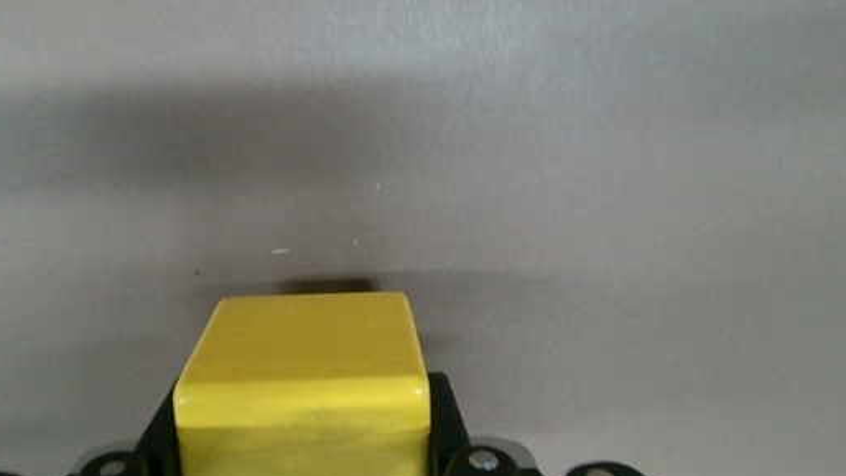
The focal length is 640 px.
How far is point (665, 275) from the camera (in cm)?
19.4
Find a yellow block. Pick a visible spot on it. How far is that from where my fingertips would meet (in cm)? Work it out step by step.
Where the fingertips would meet: at (312, 404), depth ≈ 16.4 cm
Yellow block: at (305, 404), depth ≈ 13.1 cm
Forward = object depth − fingertip depth = 13.1 − 16.4 = -3.3 cm
Right of the fingertips ≈ 0.1 cm
Down from the fingertips ≈ -1.2 cm
Distance = √(forward² + right² + down²) = √((-3.3)² + 0.1² + (-1.2)²) = 3.5 cm
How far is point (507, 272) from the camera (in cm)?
19.3
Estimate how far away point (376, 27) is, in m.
0.181
